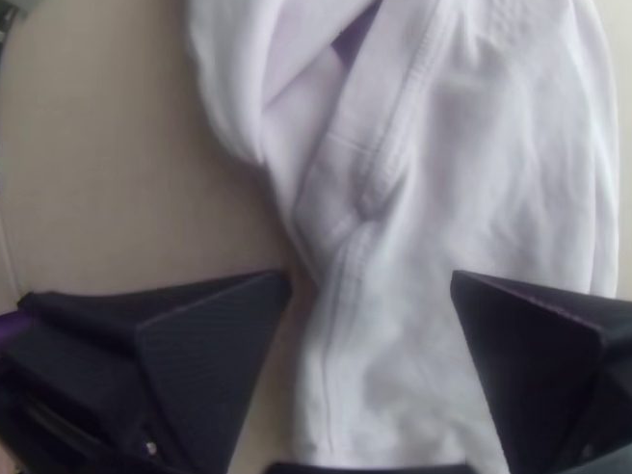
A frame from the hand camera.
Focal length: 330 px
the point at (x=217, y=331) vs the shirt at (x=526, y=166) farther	The shirt at (x=526, y=166)
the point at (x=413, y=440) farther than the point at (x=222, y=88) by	1.1 inches
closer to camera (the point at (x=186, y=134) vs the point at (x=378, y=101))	The point at (x=378, y=101)
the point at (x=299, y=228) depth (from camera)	4.7 inches
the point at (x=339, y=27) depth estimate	3.9 inches
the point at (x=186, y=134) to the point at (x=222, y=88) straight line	2.5 inches
